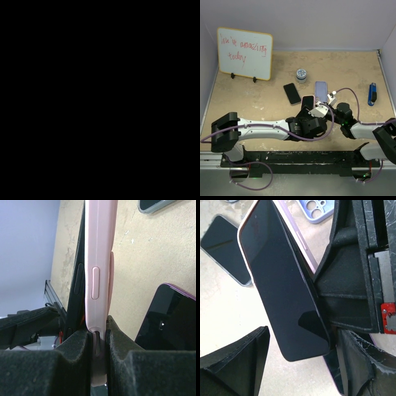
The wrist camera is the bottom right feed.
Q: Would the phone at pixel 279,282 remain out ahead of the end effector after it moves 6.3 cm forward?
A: no
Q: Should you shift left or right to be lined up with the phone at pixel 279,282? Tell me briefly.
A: To center on the phone at pixel 279,282, the arm must translate left.
